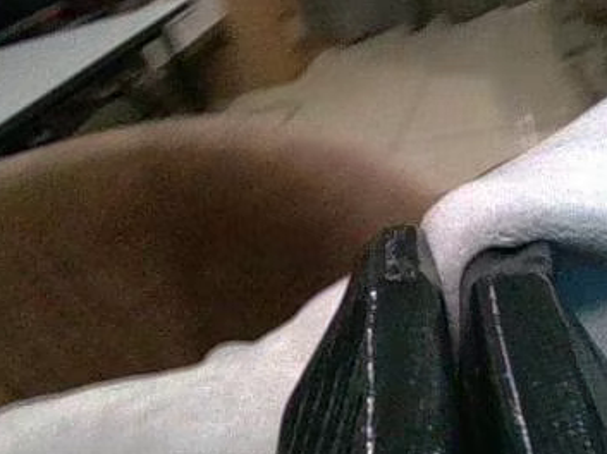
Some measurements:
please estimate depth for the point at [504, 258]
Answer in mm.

Roughly 87 mm

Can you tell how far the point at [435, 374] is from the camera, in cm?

Roughly 6.6 cm

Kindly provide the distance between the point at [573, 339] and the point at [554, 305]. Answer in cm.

Roughly 0.5 cm

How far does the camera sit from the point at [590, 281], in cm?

Roughly 9.0 cm

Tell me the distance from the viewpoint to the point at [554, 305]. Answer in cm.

Roughly 7.2 cm

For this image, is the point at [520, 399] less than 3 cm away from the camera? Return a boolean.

False

